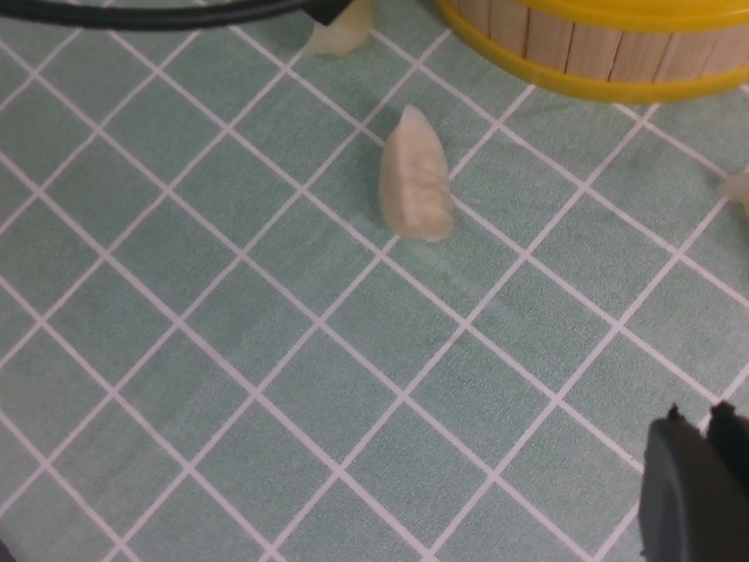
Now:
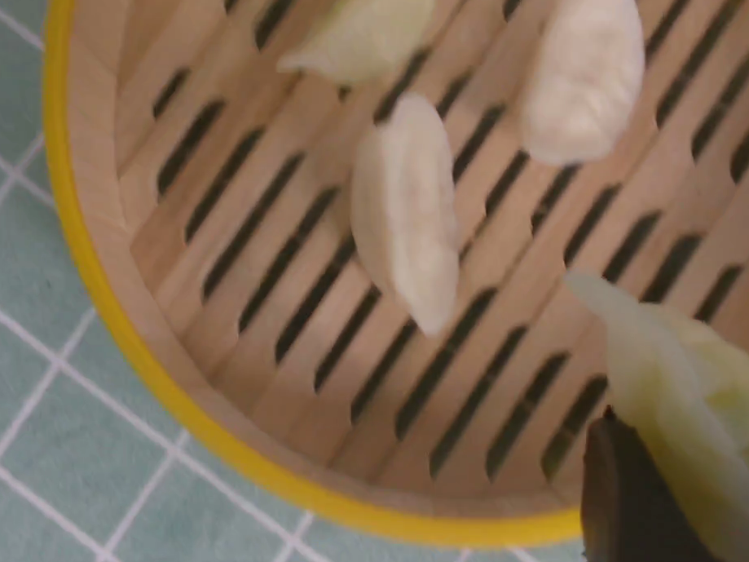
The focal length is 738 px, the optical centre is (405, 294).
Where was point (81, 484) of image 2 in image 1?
[356, 90]
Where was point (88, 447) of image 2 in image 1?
[363, 67]
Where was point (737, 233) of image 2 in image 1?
out of view
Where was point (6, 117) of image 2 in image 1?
out of view
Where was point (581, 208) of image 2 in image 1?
out of view
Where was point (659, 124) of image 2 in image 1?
out of view
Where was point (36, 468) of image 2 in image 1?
[325, 78]
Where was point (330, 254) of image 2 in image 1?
out of view
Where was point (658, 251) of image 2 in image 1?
out of view
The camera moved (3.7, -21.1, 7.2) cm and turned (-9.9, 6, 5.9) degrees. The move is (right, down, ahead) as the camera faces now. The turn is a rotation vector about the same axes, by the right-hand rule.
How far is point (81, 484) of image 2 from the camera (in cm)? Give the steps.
Same point in image 1: (356, 90)
Lens distortion: small
With the camera's turn undone = (356, 90) rotated by (9.9, -6, -5.9) degrees = (242, -49)
Parallax in y = -49 − 484 = -533 px
Pixels from centre = -49 − 294 = -343 px
Depth = (focal length × move down − pixels from centre × move ahead) / parallax = (738 × (-21.1) − (-343) × 7.2) / (-533) = (-15571.8 − (-2469.6)) / (-533) = -13102.2 / (-533) = 24.6 cm
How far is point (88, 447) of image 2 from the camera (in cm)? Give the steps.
Same point in image 1: (363, 67)
Lens distortion: small
With the camera's turn undone = (363, 67) rotated by (9.9, -6, -5.9) degrees = (246, -76)
Parallax in y = -76 − 447 = -523 px
Pixels from centre = -76 − 294 = -370 px
Depth = (focal length × move down − pixels from centre × move ahead) / parallax = (738 × (-21.1) − (-370) × 7.2) / (-523) = (-15571.8 − (-2664)) / (-523) = -12907.8 / (-523) = 24.7 cm
